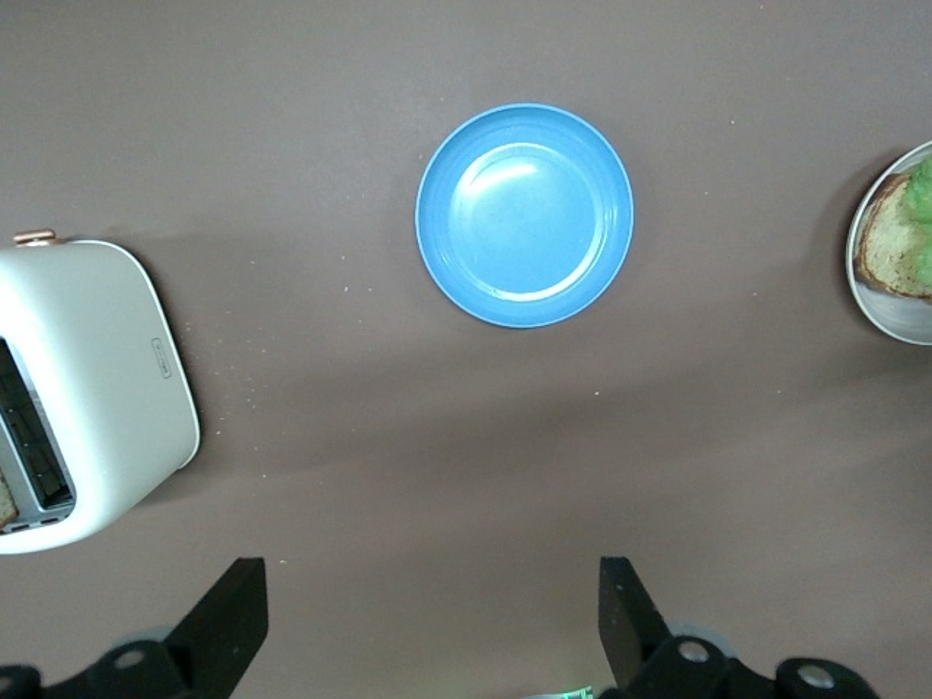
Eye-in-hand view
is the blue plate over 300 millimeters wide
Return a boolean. false
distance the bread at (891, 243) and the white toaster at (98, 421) 691 millimeters
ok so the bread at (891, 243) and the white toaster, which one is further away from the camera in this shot the bread
